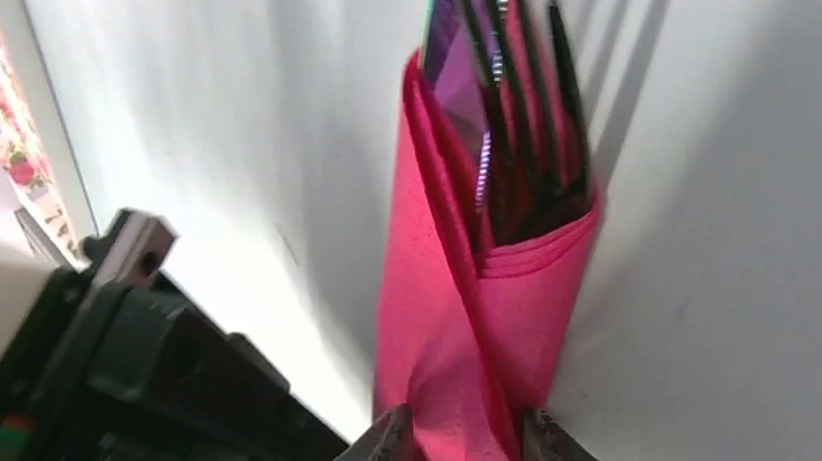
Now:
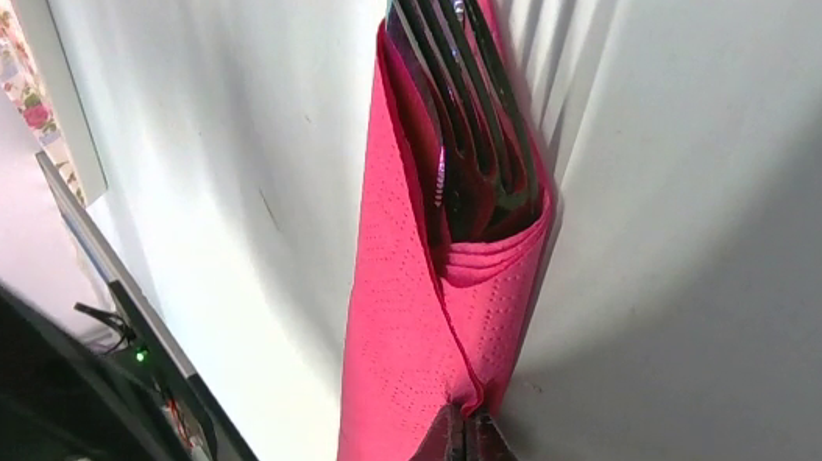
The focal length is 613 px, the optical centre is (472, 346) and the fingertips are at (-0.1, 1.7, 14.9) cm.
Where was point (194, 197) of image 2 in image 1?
[205, 237]
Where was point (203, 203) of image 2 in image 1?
[215, 242]
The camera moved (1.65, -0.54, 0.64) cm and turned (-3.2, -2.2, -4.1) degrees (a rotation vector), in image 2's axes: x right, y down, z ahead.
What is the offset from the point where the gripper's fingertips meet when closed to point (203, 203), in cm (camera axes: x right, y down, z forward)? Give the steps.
Match in image 1: (215, 242)
Lens distortion: small
Without the rotation = (215, 242) rotated by (3.2, 2.2, 4.1) degrees = (249, 191)
Parallax in x = 249 − 203 = 46 px
Pixels from centre = 249 − 472 = -223 px
Depth = (focal length × move right − pixels from centre × move ahead) ÷ parallax = (613 × 1.65 − (-223) × 0.64) ÷ 46 = (1011.45 − (-142.72)) ÷ 46 = 1154.17 ÷ 46 = 25.1 cm
Right of the camera = (x − centre x) × depth ÷ focal length = (203 − 472) × 25.1 ÷ 613 = -11.0 cm
Down from the camera = (y − centre y) × depth ÷ focal length = (203 − 346) × 25.1 ÷ 613 = -5.9 cm
From the fingertips = (right, down, depth) − fingertips = (-11.0, -5.9, 25.1) − (-0.1, 1.7, 14.9) = (-10.9, -7.6, 10.2) cm
Between the fingers? no
